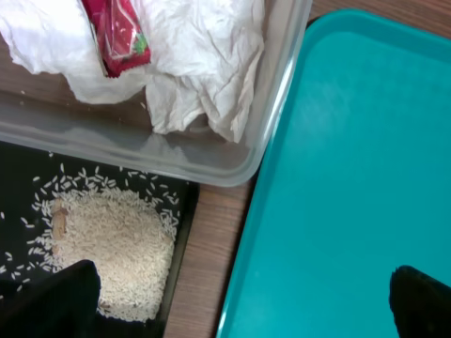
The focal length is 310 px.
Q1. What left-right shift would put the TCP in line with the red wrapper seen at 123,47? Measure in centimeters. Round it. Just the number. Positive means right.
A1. -9

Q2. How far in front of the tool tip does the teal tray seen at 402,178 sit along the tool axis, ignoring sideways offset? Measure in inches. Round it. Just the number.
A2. 8

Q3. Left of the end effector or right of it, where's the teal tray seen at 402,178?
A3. right

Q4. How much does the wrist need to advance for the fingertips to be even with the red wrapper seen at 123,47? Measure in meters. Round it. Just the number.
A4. 0.16

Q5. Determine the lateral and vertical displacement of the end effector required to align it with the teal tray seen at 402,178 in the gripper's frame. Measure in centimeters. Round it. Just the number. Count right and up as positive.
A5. [15, -7]

